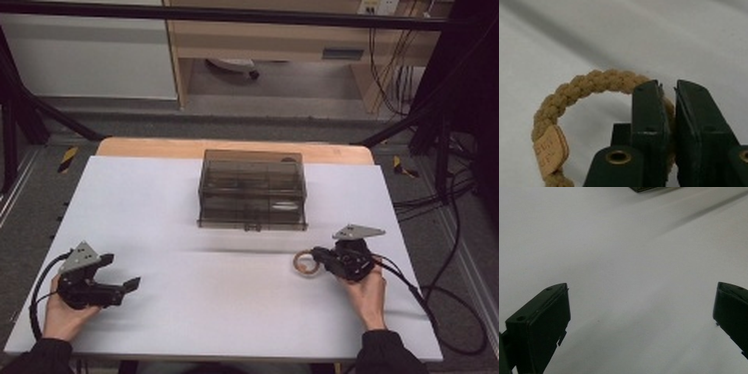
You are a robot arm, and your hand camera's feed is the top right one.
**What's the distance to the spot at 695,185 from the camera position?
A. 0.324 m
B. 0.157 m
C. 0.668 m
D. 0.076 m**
D

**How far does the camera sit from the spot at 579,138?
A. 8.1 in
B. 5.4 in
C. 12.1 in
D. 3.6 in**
B

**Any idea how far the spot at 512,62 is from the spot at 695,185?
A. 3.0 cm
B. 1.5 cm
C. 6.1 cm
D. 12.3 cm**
D

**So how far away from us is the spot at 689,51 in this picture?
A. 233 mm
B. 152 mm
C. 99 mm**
B

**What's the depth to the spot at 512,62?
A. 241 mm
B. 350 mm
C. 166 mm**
C

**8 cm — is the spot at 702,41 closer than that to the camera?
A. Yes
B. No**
B

